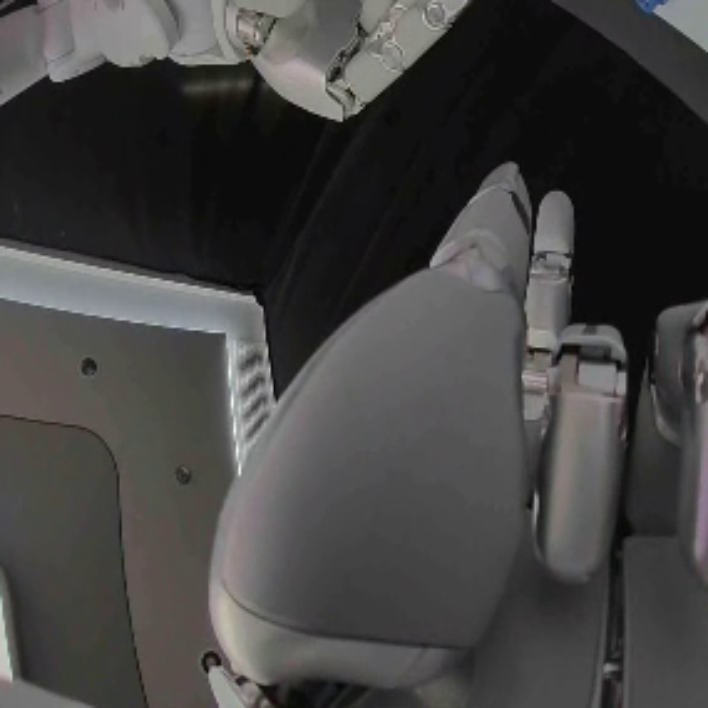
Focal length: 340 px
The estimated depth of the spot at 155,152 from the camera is 1.02m.
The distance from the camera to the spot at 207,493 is 1.28m.
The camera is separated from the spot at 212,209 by 1.30m.
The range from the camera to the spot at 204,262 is 1.54m.
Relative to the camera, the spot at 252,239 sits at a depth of 1.51m.
